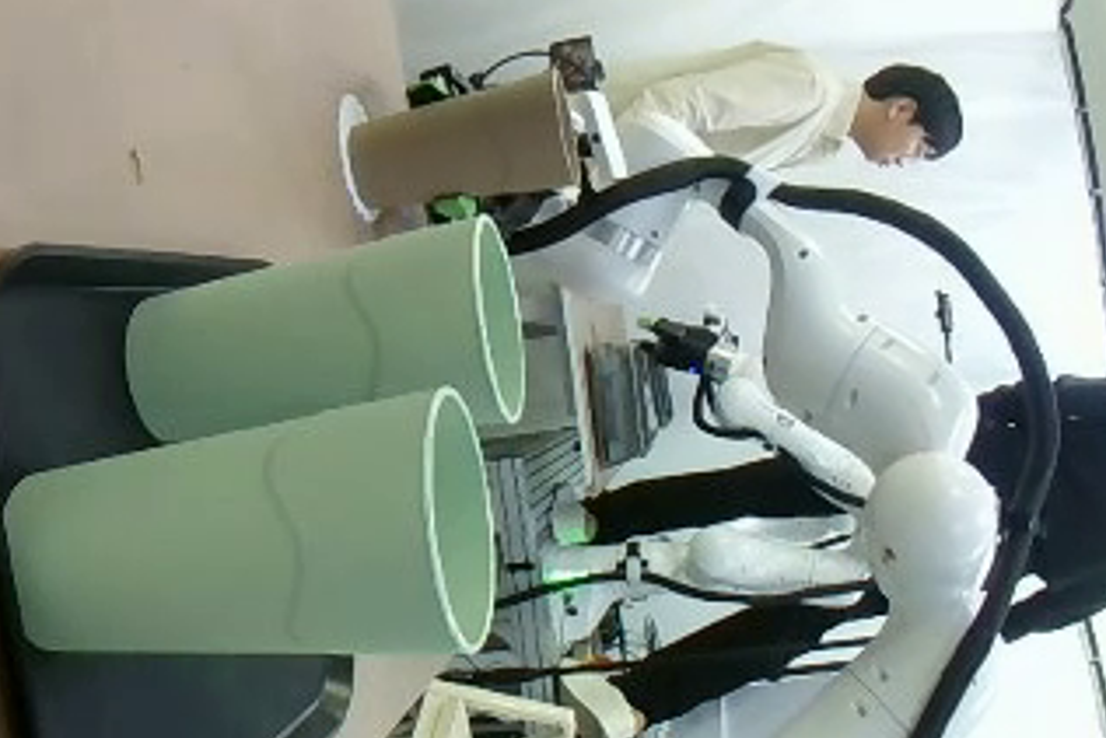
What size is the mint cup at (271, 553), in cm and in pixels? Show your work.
Actual span ≈ 16.4 cm
Edges: (20, 599), (492, 513)
Span in the image = √((492 − 20)² + (599 − 513)²) = 480 px
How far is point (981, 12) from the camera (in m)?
3.22
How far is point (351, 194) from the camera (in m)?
0.96
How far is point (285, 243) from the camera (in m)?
0.78
